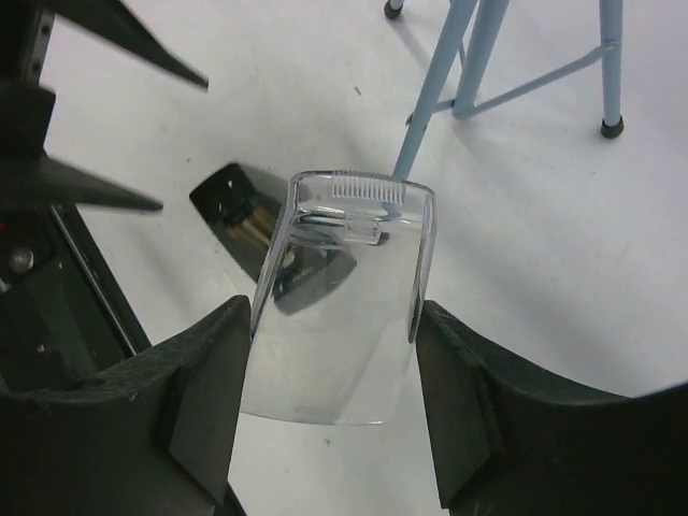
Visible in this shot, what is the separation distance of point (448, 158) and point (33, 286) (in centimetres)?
48.8

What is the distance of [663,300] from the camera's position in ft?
1.306

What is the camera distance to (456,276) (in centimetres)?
42.6

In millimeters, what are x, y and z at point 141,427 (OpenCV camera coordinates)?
(-30, 26, 63)

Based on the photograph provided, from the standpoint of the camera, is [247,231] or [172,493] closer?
[172,493]

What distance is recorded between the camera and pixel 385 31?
48.2 cm

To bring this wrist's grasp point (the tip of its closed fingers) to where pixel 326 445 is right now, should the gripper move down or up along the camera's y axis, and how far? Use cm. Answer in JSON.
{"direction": "down", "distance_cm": 16.7}

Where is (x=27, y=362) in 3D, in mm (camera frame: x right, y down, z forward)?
(-350, 118, 465)

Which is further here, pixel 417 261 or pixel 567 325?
pixel 567 325

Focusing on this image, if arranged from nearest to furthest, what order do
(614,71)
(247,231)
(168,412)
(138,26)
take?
1. (168,412)
2. (138,26)
3. (247,231)
4. (614,71)

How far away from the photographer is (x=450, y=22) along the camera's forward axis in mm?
239

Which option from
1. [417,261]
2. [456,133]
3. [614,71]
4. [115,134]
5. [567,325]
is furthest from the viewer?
[115,134]

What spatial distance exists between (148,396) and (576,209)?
0.450 metres

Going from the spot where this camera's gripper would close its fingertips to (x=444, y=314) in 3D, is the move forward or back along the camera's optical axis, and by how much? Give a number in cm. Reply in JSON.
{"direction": "back", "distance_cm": 2.4}

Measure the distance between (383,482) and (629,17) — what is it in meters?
0.544

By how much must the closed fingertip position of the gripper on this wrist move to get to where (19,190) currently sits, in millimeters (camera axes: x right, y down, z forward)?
(-150, -50, 49)

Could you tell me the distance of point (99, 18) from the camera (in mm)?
184

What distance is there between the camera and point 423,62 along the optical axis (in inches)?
18.50

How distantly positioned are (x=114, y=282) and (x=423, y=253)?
446 millimetres

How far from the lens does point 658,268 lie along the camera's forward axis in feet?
1.323

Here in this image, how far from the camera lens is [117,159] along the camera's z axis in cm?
49.8

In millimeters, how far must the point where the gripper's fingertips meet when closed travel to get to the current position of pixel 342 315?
4

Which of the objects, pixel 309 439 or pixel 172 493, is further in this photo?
pixel 309 439

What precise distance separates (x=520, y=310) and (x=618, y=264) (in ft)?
0.343

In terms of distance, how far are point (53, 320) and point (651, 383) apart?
2.031 feet

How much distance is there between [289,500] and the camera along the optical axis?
0.410 m

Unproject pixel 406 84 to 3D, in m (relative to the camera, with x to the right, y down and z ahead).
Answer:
(0.072, -0.191, 0.468)
